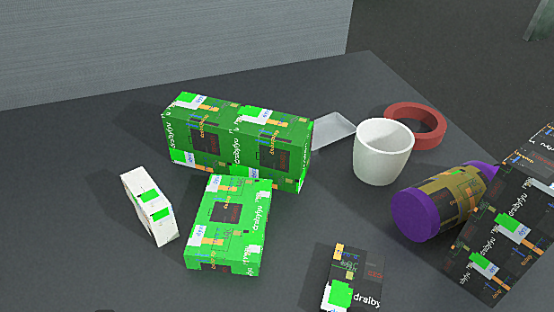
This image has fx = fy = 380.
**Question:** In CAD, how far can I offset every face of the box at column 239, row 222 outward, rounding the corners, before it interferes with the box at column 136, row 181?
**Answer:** 1 in.

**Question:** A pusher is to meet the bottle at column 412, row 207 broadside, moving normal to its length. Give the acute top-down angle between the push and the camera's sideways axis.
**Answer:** 60 deg.

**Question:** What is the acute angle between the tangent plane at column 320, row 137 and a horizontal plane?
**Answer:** 0 deg.

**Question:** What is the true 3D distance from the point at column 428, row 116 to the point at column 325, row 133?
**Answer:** 7 in.

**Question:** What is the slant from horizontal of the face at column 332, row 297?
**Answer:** 0 deg.

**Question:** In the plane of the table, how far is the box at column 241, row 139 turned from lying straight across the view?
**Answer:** 18 deg.

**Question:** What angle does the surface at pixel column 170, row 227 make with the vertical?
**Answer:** 0 deg.

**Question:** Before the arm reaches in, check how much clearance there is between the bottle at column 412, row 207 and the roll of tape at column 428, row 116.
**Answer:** 3 in.

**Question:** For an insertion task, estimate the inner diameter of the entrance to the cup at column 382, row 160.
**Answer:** 3 in.

